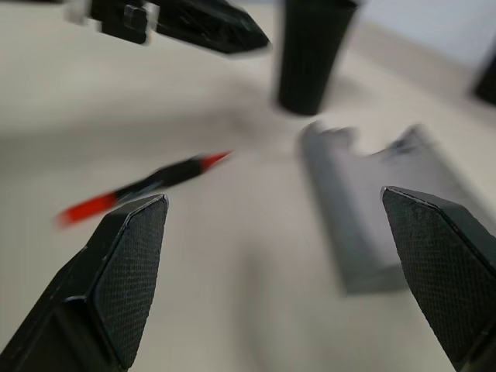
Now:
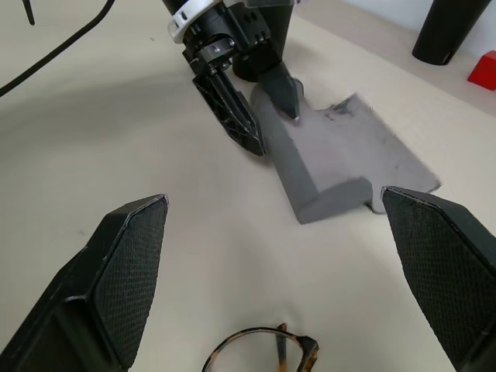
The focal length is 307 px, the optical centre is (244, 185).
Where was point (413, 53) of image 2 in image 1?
[476, 92]
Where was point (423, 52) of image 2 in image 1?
[489, 92]
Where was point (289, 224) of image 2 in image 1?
[334, 294]
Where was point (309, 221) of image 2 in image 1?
[358, 292]
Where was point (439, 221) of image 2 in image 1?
on the gripper
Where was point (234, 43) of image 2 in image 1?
moved
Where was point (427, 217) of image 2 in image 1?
on the gripper
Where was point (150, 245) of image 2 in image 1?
on the gripper
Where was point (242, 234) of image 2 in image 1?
[278, 302]
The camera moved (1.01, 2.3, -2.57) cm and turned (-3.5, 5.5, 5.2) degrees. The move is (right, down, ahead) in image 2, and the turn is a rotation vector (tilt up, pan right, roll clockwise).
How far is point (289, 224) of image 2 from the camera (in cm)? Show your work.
Match in image 1: (334, 294)
Lens distortion: small
Corrected for the turn = (334, 294) rotated by (3.5, -5.5, -5.2) degrees = (310, 264)
Shift in y = 264 − 224 = 40 px
Pixels from centre = 264 − 185 = 79 px
Depth = (focal length × move down − pixels from centre × move ahead) ÷ shift = (307 × 2.3 − 79 × (-2.57)) ÷ 40 = (706.1 − (-203.03)) ÷ 40 = 909.13 ÷ 40 = 22.7 cm
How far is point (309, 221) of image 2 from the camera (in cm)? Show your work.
Match in image 1: (358, 292)
Lens distortion: small
Corrected for the turn = (358, 292) rotated by (3.5, -5.5, -5.2) degrees = (332, 260)
Shift in y = 260 − 221 = 39 px
Pixels from centre = 260 − 185 = 75 px
Depth = (focal length × move down − pixels from centre × move ahead) ÷ shift = (307 × 2.3 − 75 × (-2.57)) ÷ 39 = (706.1 − (-192.75)) ÷ 39 = 898.85 ÷ 39 = 23.0 cm
